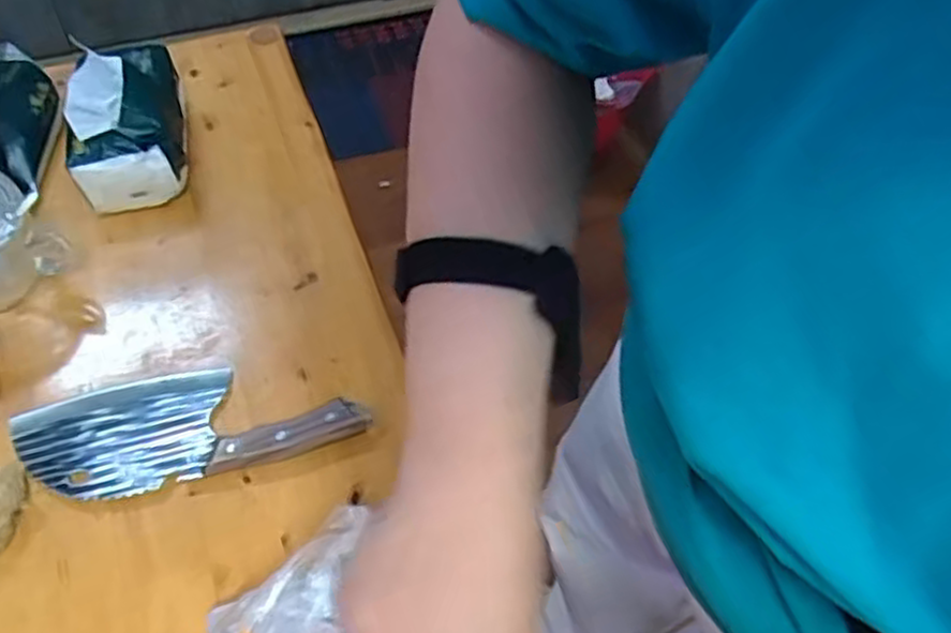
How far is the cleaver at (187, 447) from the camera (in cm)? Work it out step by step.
Edge pixels: (34, 480), (350, 400)
True span ≈ 24.1 cm
Span in pixels = sqrt((350 - 34)^2 + (480 - 400)^2) = 326 px
Focal length ≈ 790 px
Depth = focal length * true span / span in pixels = 790 * 24.1 / 326 = 58.4 cm
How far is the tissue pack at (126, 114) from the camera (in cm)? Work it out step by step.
Edge pixels: (125, 48), (125, 212)
True span ≈ 14.5 cm
Span in pixels = 212 - 48 = 164 px
Depth = focal length * true span / span in pixels = 790 * 14.5 / 164 = 69.8 cm
